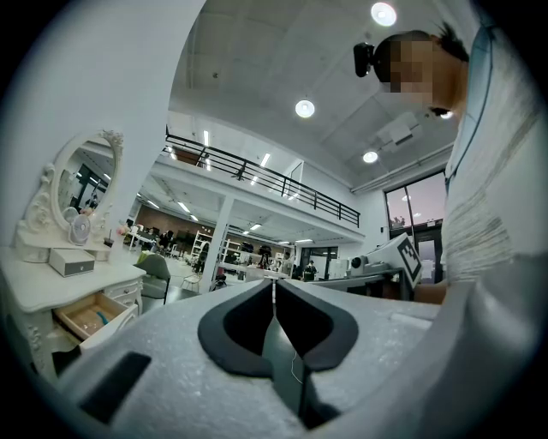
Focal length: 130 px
(1) How far away does pixel (369, 267) sit from the point where this was shot (feet)? Return JSON.
Solution: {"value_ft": 0.5}
(2) Which of these two is further from the camera: pixel (287, 138), pixel (184, 170)? Return JSON.
Solution: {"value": "pixel (287, 138)"}
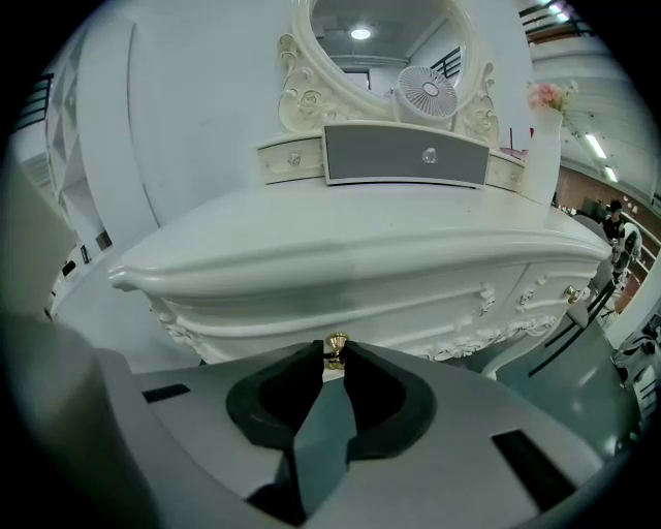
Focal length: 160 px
(3) How far away does pixel (192, 279) sit from the point where this was shot (feet)? Return JSON.
Solution: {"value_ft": 0.2}
(4) Which of these two is further from the camera: pixel (342, 120), pixel (385, 170)? Return JSON.
Solution: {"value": "pixel (385, 170)"}
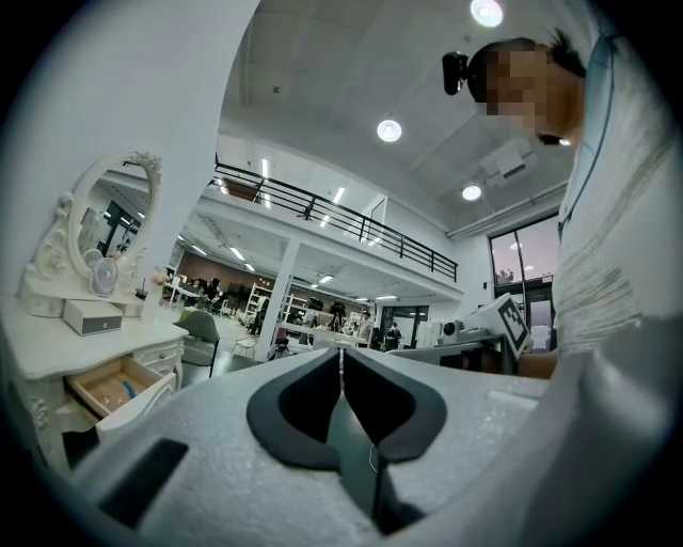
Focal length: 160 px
(5) How far away does pixel (427, 276) sit from the point where this was shot (feet)? Return JSON.
Solution: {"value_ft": 13.9}
(6) Which of these two is further from the camera: pixel (440, 245), pixel (215, 215)? Return JSON.
Solution: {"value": "pixel (440, 245)"}
